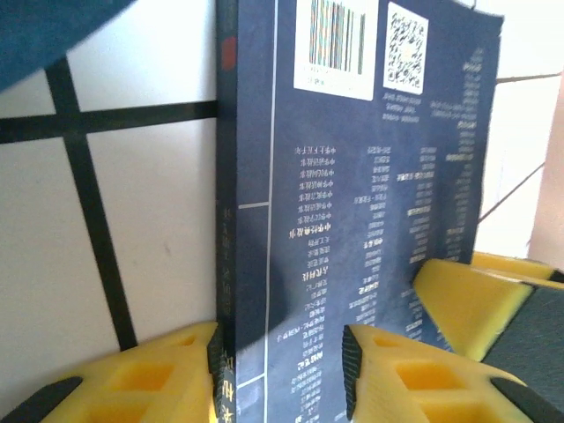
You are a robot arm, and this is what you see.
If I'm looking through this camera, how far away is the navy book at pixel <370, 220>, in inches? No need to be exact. ~5 in
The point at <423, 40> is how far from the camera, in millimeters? ~120 mm
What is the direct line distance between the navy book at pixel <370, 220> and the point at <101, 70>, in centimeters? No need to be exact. ~9 cm
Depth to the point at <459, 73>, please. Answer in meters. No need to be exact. ~0.14 m
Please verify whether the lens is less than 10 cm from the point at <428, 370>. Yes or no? yes
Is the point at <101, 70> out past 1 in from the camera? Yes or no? yes
